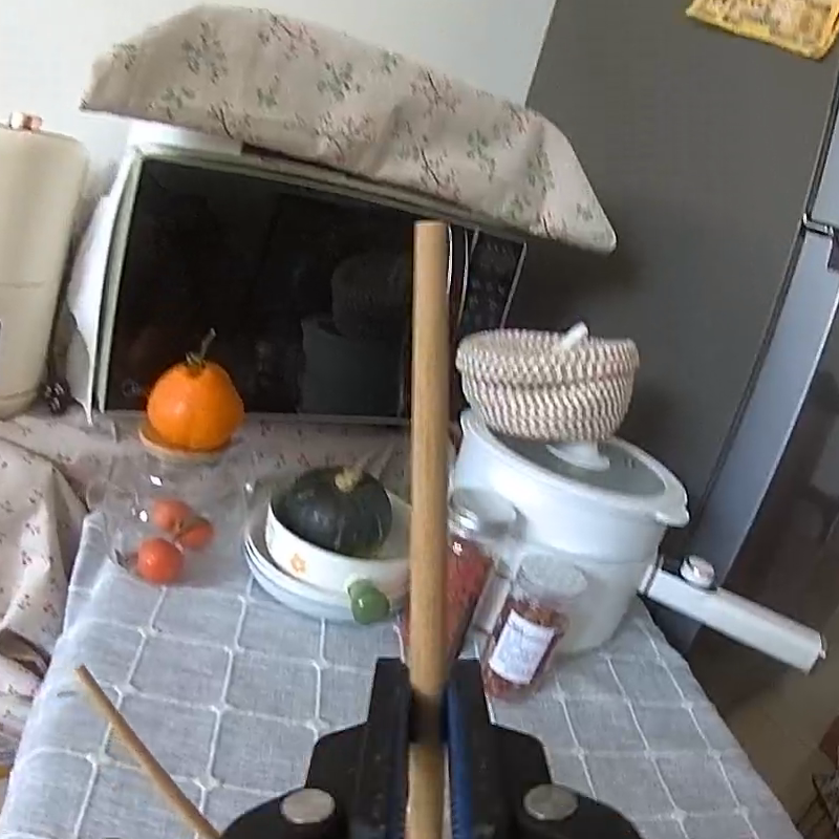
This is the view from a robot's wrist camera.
- How much distance lies between the squash at (x=335, y=508) and the microwave at (x=271, y=252), point to point in inches? Leave out the unit.
= 9.8
- Can you estimate how wide the squash at (x=335, y=508) actually is in inches? Leave out the unit.
= 3.9
